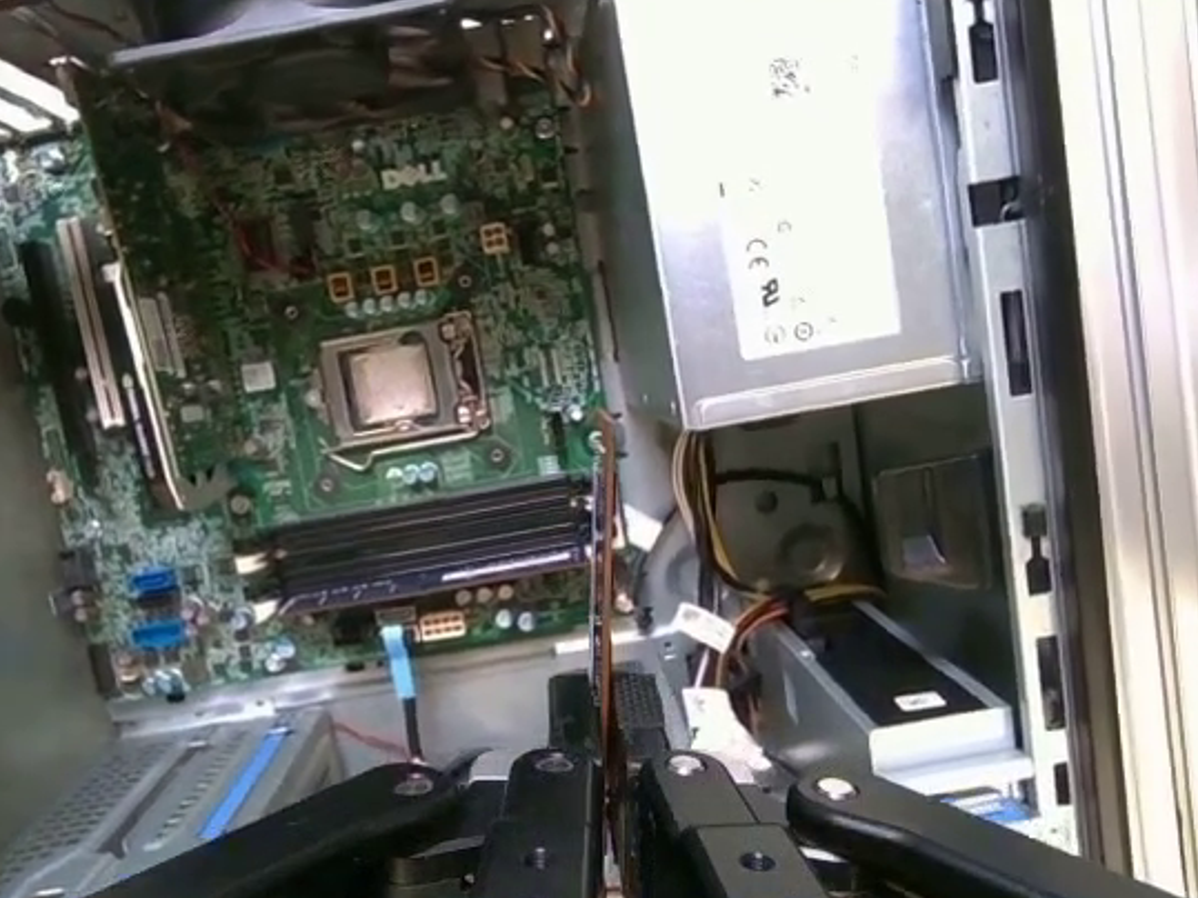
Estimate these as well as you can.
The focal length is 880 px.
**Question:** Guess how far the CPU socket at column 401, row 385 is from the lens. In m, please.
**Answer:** 0.371 metres

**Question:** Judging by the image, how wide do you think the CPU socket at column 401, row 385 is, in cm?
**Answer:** 4.7 centimetres

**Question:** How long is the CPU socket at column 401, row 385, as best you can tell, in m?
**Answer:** 0.067 metres

